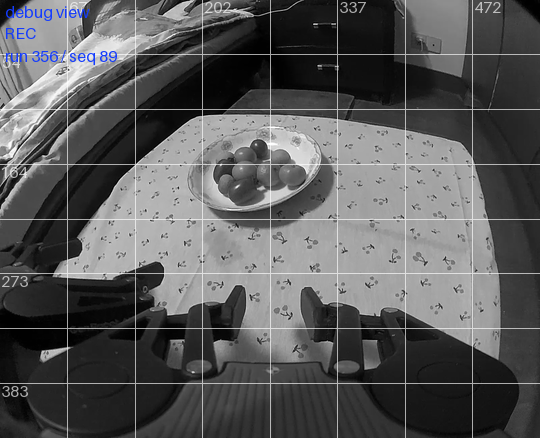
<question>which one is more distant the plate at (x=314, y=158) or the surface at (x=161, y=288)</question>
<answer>Of the plate at (x=314, y=158) and the surface at (x=161, y=288), the one sitting further away is the plate at (x=314, y=158).</answer>
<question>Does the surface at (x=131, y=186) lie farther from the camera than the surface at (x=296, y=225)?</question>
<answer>yes</answer>
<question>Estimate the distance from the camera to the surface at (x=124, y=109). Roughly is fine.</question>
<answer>Along the camera's viewing axis, the surface at (x=124, y=109) is 40 centimeters out.</answer>
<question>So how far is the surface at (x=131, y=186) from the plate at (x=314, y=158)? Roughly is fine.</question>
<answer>The direct distance between the surface at (x=131, y=186) and the plate at (x=314, y=158) works out to 32 centimeters.</answer>
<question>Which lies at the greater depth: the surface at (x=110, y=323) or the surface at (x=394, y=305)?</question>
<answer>Of the pair the surface at (x=110, y=323) and the surface at (x=394, y=305), the one farther out is the surface at (x=394, y=305).</answer>
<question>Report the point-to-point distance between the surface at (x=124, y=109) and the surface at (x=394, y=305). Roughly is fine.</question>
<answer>Taking depth into account, the surface at (x=124, y=109) and the surface at (x=394, y=305) are 57 centimeters apart.</answer>
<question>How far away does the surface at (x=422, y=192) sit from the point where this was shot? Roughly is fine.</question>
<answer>The surface at (x=422, y=192) lies at roughly 29 centimeters from the camera.</answer>
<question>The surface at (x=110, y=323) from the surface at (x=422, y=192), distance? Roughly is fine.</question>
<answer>The distance separating the surface at (x=110, y=323) and the surface at (x=422, y=192) is roughly 35 centimeters.</answer>
